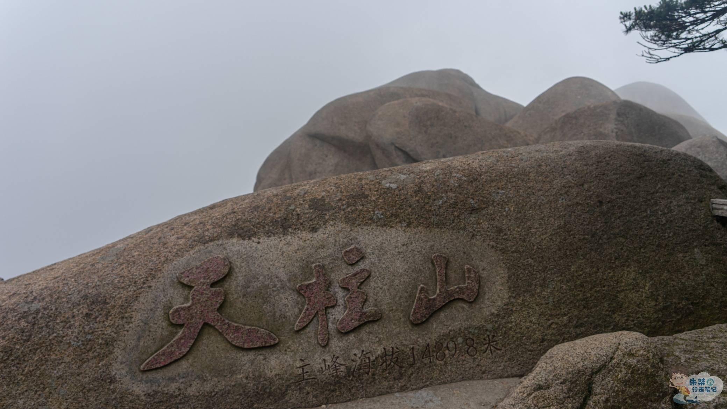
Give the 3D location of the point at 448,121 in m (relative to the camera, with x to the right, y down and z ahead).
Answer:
(1.42, -1.39, 8.05)

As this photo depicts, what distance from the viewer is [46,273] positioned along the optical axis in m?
3.75

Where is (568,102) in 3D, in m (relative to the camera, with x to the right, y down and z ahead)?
(4.16, -2.08, 9.77)

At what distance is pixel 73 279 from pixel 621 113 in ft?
24.9

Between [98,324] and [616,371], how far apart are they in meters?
3.31

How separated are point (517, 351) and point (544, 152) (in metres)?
1.68

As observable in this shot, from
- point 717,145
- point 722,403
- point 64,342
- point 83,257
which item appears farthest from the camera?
point 717,145

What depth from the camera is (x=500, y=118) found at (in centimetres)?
1121

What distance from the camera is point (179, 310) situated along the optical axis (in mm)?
3371

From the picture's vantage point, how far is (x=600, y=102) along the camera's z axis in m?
8.95

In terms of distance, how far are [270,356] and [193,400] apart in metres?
0.57

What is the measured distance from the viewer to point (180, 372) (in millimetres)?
3271

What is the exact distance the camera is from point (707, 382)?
109 inches

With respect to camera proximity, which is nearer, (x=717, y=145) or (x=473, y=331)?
(x=473, y=331)

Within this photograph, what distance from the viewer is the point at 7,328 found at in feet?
10.8

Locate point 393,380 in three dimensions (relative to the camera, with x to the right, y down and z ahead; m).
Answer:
(0.21, 1.23, 3.38)

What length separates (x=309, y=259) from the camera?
358 cm

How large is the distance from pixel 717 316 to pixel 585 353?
1.52 m

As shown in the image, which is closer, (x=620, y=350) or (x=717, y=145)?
(x=620, y=350)

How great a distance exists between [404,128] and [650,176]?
15.4ft

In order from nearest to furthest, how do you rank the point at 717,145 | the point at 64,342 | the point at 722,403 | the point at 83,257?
the point at 722,403 → the point at 64,342 → the point at 83,257 → the point at 717,145

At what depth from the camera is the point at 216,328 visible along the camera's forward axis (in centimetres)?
337
